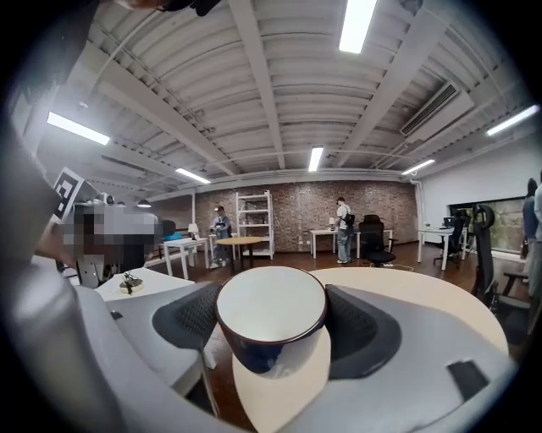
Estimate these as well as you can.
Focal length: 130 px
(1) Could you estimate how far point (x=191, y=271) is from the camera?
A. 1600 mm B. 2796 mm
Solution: B.
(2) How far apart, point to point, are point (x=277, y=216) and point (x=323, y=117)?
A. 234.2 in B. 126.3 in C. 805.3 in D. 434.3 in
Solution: B.
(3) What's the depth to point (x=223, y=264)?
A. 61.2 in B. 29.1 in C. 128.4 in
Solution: C.
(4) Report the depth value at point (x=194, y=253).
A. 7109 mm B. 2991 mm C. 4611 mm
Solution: C.
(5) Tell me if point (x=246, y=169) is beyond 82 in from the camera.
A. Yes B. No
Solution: A.
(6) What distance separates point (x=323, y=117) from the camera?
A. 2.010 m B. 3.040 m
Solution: A.
